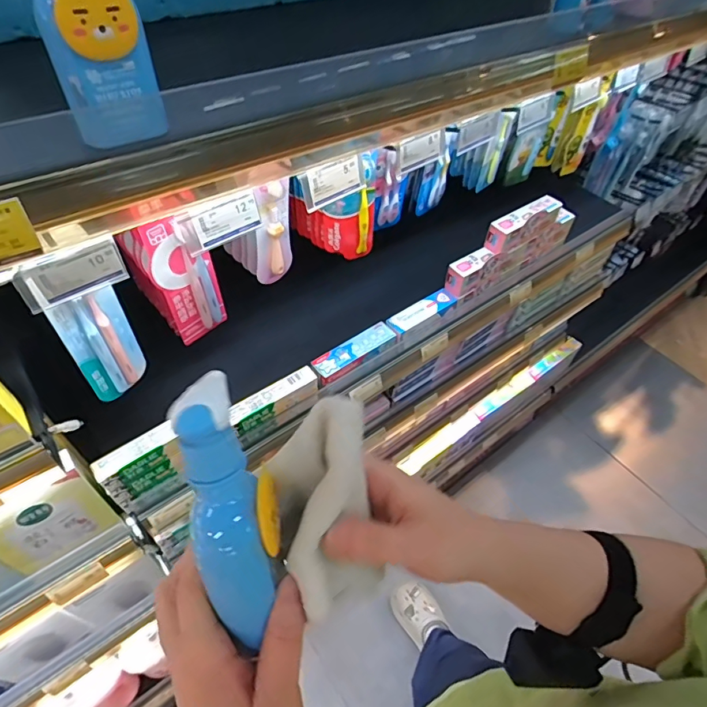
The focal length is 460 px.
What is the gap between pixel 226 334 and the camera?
2.773ft

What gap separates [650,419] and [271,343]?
197.0 centimetres

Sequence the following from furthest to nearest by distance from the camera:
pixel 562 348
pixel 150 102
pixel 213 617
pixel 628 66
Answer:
pixel 562 348 > pixel 628 66 > pixel 150 102 > pixel 213 617

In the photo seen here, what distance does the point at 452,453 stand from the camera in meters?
1.395

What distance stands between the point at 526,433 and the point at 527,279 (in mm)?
1049

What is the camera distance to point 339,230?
756 millimetres

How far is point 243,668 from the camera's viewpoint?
0.761 ft

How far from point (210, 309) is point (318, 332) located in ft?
0.867

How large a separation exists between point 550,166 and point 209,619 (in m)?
1.169

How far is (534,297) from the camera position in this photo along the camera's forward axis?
1079mm

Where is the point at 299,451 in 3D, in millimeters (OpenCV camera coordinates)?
(-30, 54, 253)

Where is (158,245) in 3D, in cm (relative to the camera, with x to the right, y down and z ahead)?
(-23.4, -12.9, 55.6)

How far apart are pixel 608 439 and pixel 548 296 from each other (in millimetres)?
1153

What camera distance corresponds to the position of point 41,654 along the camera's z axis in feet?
2.346

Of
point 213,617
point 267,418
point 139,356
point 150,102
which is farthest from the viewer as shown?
point 267,418

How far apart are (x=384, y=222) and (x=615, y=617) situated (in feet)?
2.328

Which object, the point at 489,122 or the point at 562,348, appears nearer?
the point at 489,122

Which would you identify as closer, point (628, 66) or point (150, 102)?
point (150, 102)

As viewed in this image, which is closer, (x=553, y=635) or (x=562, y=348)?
(x=553, y=635)

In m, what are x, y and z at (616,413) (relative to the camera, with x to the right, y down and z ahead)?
(1.190, 0.270, 2.094)

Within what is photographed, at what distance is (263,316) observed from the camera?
2.852 ft

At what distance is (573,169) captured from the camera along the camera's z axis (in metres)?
1.074

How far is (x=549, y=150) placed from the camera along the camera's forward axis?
1.075 meters
